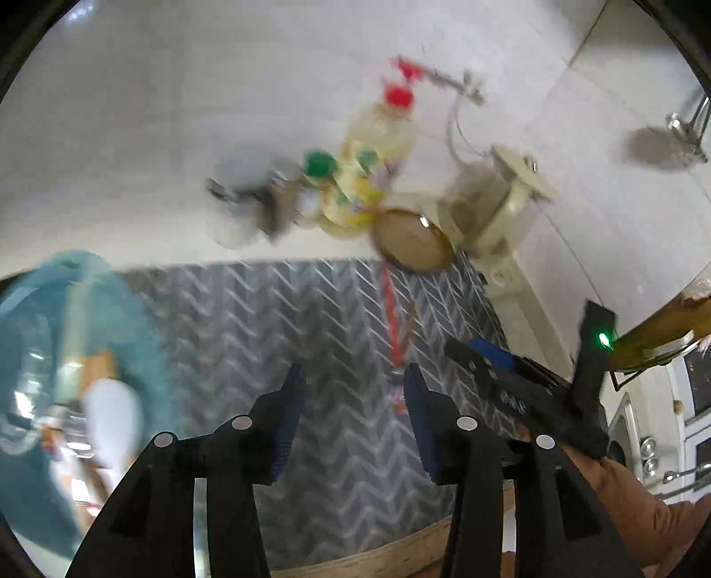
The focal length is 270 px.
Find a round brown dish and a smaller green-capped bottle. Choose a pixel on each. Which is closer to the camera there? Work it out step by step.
Round brown dish: at (411, 240), depth ≈ 45.2 cm
Smaller green-capped bottle: at (318, 178), depth ≈ 33.9 cm
Comparison: 33.9 < 45.2
Closer: smaller green-capped bottle
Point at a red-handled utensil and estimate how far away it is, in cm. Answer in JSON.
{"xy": [393, 320], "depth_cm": 36.3}
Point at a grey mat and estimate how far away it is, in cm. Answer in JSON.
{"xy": [276, 320], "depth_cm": 31.0}
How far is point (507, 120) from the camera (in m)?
0.371
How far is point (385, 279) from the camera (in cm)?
39.6
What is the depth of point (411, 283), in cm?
41.0
